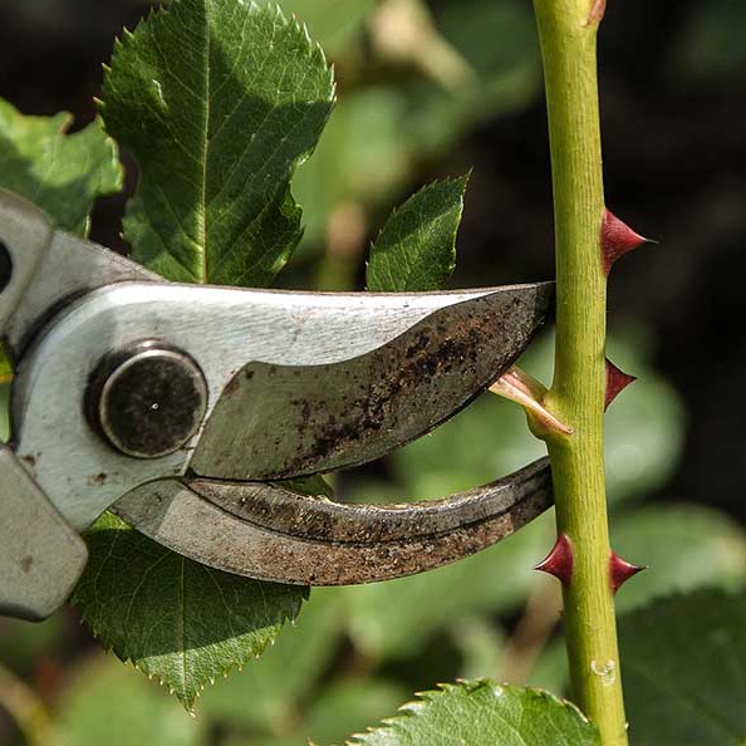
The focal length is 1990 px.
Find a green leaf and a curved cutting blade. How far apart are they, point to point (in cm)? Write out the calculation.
Green leaf: pixel (175, 609), depth ≈ 26.3 cm
Curved cutting blade: pixel (330, 526), depth ≈ 26.2 cm
Gap in the image plane ≈ 2.3 cm
Depth gap = 26.3 - 26.2 = 0.1 cm
Distance = sqrt(gap in the image plane^2 + depth gap^2) = sqrt(2.3^2 + 0.1^2) = 2.3 cm
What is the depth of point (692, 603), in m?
0.345
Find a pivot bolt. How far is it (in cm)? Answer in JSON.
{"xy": [147, 400], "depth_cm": 24.9}
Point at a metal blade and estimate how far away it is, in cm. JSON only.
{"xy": [273, 351], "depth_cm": 25.2}
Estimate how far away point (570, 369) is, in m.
0.252
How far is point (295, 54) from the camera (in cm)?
26.6
